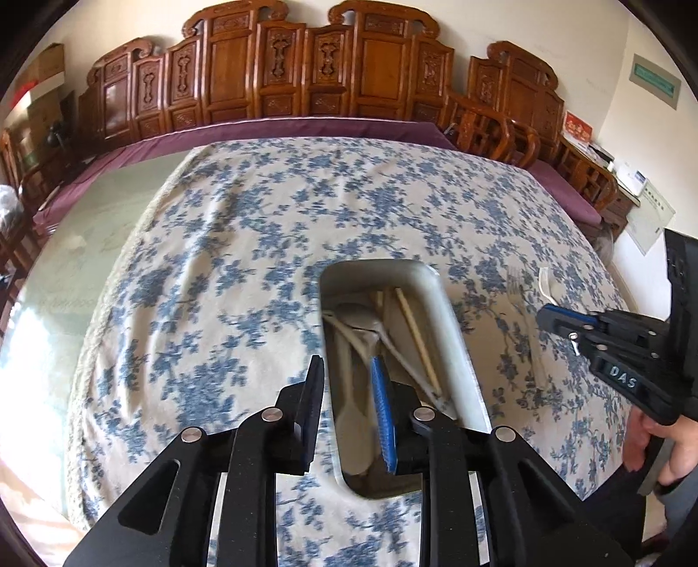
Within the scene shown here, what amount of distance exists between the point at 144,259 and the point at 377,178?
424 millimetres

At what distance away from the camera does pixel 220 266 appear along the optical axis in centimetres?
31.2

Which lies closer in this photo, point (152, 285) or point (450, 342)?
point (450, 342)

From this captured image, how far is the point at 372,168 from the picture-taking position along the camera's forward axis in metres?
0.489

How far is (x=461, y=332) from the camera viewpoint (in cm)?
28.8

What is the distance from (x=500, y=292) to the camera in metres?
0.331

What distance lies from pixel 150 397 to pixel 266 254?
8.75 inches

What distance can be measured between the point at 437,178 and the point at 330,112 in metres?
0.845

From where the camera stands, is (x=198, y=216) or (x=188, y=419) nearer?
(x=188, y=419)

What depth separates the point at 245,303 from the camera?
28.4 cm

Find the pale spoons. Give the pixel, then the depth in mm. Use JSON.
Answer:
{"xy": [353, 344], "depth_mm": 245}

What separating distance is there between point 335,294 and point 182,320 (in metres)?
0.178

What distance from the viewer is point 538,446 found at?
8.14 inches

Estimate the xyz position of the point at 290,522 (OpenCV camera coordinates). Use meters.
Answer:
(-0.049, 0.188, 0.161)

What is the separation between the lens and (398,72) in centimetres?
90.5

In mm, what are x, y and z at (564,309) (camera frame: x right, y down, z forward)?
(174, 11, 165)

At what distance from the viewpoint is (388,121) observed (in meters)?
1.026

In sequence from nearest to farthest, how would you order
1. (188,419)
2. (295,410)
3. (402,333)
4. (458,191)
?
(295,410) < (188,419) < (402,333) < (458,191)

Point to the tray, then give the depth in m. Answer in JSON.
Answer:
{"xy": [440, 314], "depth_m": 0.258}
